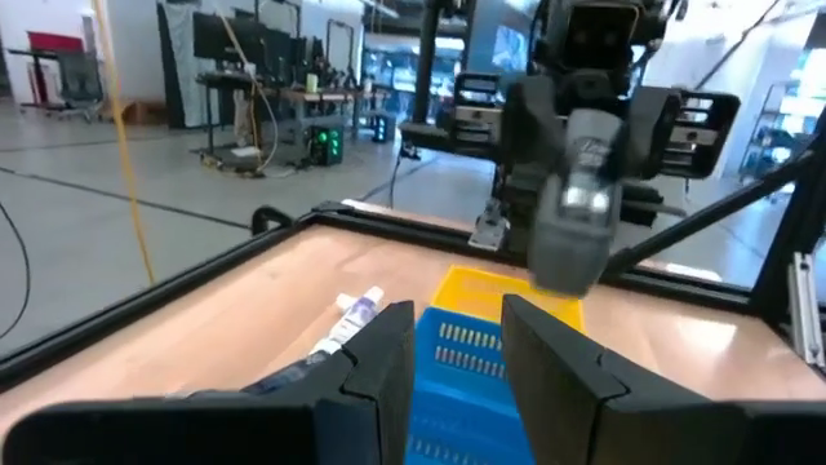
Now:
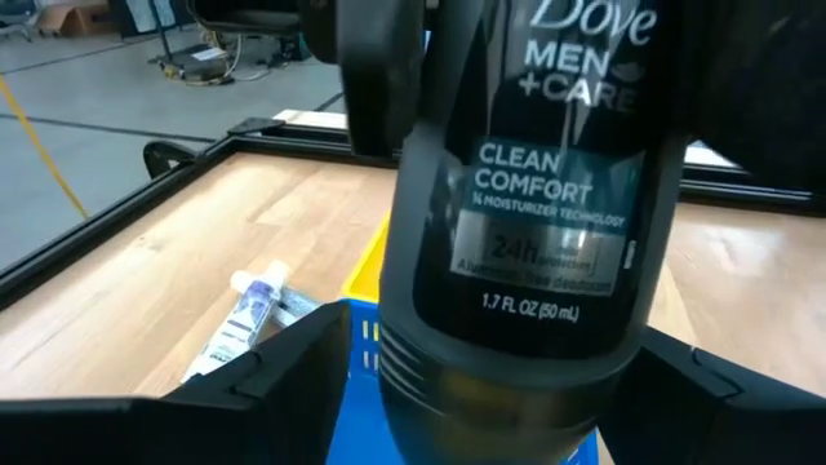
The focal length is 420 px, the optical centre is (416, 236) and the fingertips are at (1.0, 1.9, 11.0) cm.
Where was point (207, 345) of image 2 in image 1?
[328, 333]
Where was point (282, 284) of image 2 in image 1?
[378, 303]
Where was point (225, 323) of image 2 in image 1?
[341, 321]
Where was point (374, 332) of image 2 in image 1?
[448, 333]
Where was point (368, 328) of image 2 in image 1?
[444, 329]
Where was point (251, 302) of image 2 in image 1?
[360, 309]
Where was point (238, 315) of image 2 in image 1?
[351, 316]
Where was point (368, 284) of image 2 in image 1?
[441, 304]
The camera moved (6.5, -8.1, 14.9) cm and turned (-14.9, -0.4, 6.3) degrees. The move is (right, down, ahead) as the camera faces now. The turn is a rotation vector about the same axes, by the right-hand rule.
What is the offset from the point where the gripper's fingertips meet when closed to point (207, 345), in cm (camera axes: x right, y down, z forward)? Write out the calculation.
Match in image 1: (328, 333)
Lens distortion: small
With the camera's turn undone = (328, 333) rotated by (14.9, 0.4, -6.3) degrees = (338, 231)
Disparity in x = 338 - 207 = 131 px
Pixels from centre = 338 - 416 = -78 px
Depth = (focal length * move right - pixels from centre * move ahead) / disparity = (420 * 6.5 - (-78) * 14.9) / 131 = (2730 - (-1162.2)) / 131 = 3892.2 / 131 = 29.7 cm
Right of the camera ≈ -15.0 cm
Down from the camera ≈ 7.8 cm
Offset = (right, down, depth) - fingertips = (-15.0, 7.8, 29.7) - (1.0, 1.9, 11.0) = (-16.0, 5.9, 18.7) cm
Between the fingers? no
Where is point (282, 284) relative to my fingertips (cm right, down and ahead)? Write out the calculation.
Match in image 1: (378, 303)
Lens distortion: small
With the camera's turn undone = (378, 303) rotated by (14.9, 0.4, -6.3) degrees = (383, 197)
Disparity in x = 383 - 282 = 101 px
Pixels from centre = 383 - 416 = -33 px
Depth = (focal length * move right - pixels from centre * move ahead) / disparity = (420 * 6.5 - (-33) * 14.9) / 101 = (2730 - (-491.7)) / 101 = 3221.7 / 101 = 31.9 cm
Right of the camera = (x - centre x) * depth / focal length = (282 - 416) * 31.9 / 420 = -10.2 cm
Down from the camera = (y - centre y) * depth / focal length = (284 - 236) * 31.9 / 420 = 3.6 cm
Offset = (right, down, depth) - fingertips = (-10.2, 3.6, 31.9) - (1.0, 1.9, 11.0) = (-11.2, 1.7, 20.9) cm
Between the fingers? no
